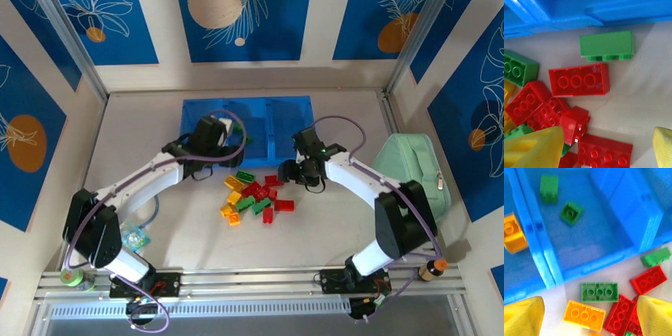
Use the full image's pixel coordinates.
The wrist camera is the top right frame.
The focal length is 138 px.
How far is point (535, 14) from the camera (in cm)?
10.0
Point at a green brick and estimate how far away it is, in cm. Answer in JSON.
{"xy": [607, 45], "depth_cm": 11.9}
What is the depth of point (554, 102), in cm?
15.9
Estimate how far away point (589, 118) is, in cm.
16.8
